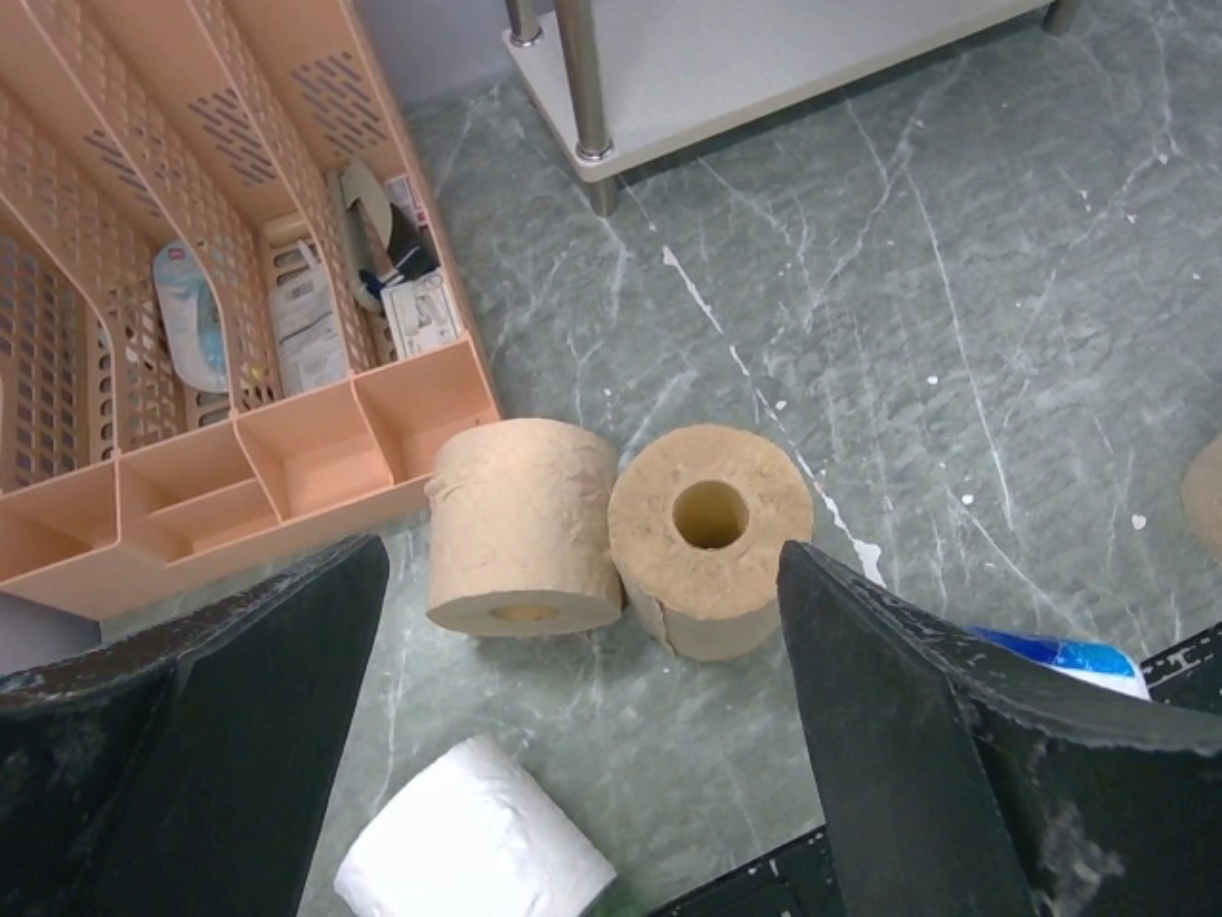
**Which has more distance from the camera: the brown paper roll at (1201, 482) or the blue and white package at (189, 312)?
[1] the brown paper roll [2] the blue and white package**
2

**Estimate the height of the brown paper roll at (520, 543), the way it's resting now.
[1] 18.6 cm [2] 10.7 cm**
2

